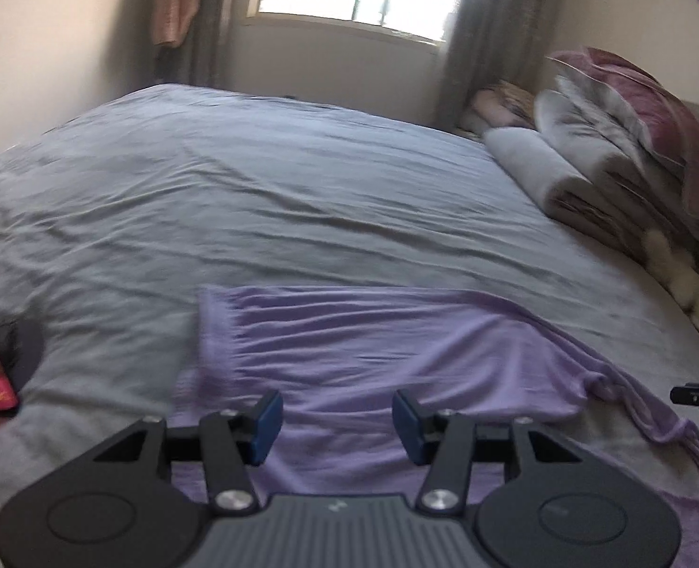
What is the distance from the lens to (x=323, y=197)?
0.469 metres

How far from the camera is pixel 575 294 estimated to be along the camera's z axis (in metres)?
0.427

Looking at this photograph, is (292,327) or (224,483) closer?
(224,483)

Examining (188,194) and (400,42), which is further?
(400,42)

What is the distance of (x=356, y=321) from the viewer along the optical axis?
0.926 ft

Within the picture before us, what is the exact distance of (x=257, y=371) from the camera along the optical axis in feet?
0.720

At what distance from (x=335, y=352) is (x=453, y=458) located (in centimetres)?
18.2

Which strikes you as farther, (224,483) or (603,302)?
(603,302)

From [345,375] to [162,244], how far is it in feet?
0.722

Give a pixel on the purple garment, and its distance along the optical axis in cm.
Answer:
[379,350], 26.1 cm

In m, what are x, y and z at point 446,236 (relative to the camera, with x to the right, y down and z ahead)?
(0.129, -0.065, 0.458)

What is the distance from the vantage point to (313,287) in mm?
307

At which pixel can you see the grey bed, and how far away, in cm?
(295, 194), 45.6 cm

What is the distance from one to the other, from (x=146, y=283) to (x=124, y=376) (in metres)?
0.101

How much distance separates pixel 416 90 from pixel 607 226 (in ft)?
5.779

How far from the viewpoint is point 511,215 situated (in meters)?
0.617

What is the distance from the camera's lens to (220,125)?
743 mm

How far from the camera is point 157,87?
1.124 metres

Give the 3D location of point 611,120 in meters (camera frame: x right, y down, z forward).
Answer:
(0.679, -0.440, 0.651)
